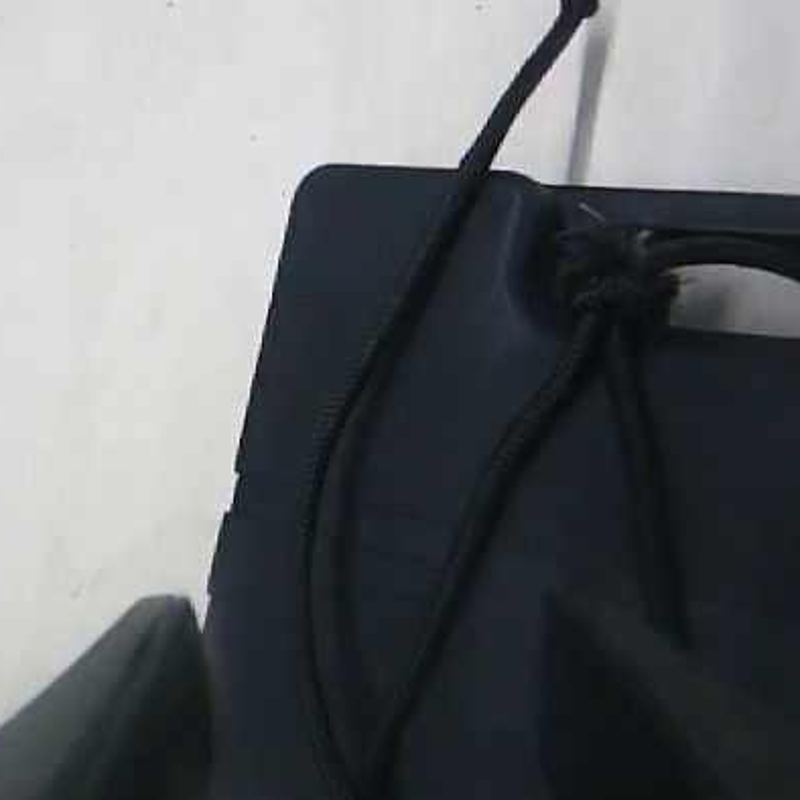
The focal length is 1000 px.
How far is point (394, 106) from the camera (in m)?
0.36
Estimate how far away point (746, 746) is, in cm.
7.9
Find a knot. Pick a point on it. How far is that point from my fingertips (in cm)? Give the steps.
Where the fingertips would meet: at (371, 708), depth ~ 12.0 cm
Knot: at (602, 273), depth ~ 24.9 cm
Forward = object depth - fingertip depth = 24.9 - 12.0 = 12.9 cm
Right of the fingertips ~ 5.9 cm
Down from the fingertips ~ -7.4 cm
Total distance = sqrt(forward**2 + right**2 + down**2) = sqrt(12.9**2 + 5.9**2 + (-7.4)**2) = 16.0 cm
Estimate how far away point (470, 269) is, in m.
0.27
